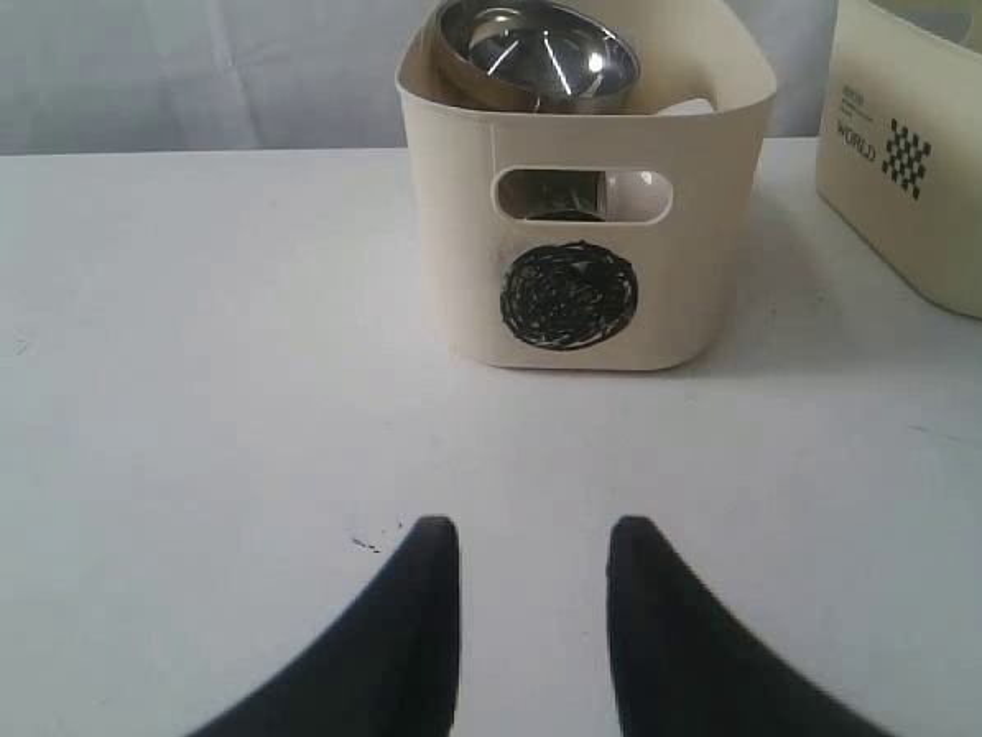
**If the jaws kept going straight ahead, would they pass within 5 centimeters of the circle-marked bin @ (627, 295)? True or false?**
false

**How much must you move, and which ways, to put your fingers on the shiny steel bowl @ (517, 56) in centimetres? Reply in plain English.**
0.6 centimeters left, 7.0 centimeters up and 41.4 centimeters forward, relative to the hand.

**what is distance of the circle-marked bin @ (627, 295) to the camera
Report lengths in centimetres. Tell me briefly.**
39.0 centimeters, roughly.

